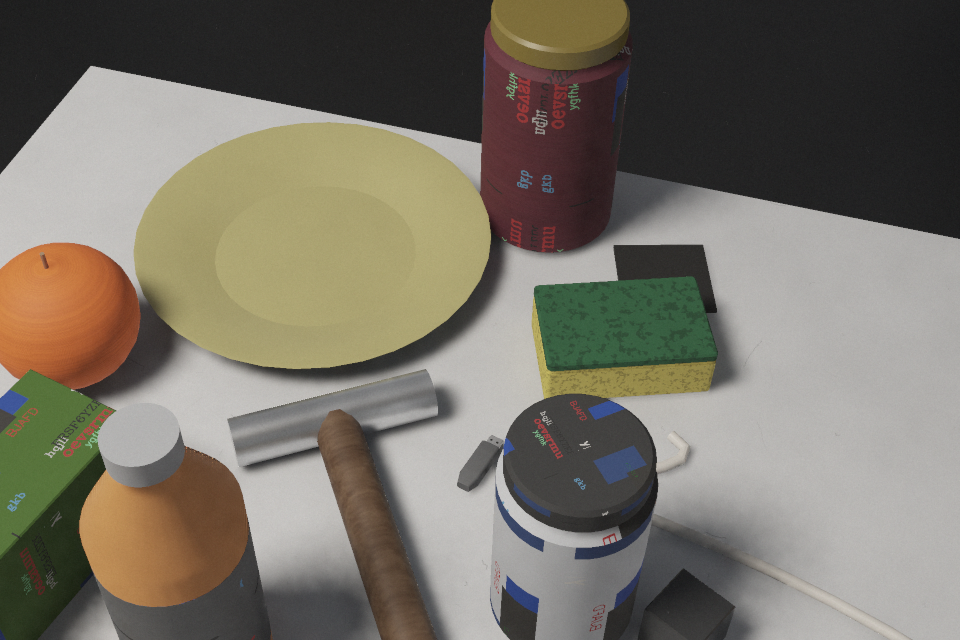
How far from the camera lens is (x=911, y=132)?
7.110 feet

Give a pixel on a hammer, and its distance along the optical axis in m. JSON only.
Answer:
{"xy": [354, 480], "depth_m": 0.636}

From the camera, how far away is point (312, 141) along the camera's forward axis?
0.831 metres

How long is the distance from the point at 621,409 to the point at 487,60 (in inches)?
10.03

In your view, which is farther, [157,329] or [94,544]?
[157,329]

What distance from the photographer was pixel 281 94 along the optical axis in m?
2.204

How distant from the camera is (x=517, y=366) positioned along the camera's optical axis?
723 millimetres

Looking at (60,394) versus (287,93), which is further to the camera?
(287,93)

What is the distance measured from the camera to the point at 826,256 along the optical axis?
78.9 centimetres

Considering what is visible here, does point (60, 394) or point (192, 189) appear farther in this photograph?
point (192, 189)

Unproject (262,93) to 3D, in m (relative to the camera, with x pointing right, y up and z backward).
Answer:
(-0.382, 0.398, -2.205)

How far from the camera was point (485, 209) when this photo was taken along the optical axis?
78.3 centimetres

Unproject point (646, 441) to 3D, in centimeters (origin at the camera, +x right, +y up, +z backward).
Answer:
(7.0, -5.1, -53.1)

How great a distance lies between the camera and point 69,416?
0.601 m

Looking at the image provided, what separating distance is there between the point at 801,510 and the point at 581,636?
0.509ft

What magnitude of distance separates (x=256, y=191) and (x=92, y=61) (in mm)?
1596

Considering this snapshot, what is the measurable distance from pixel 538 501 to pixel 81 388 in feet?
1.040

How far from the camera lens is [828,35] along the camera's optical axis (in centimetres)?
235.8
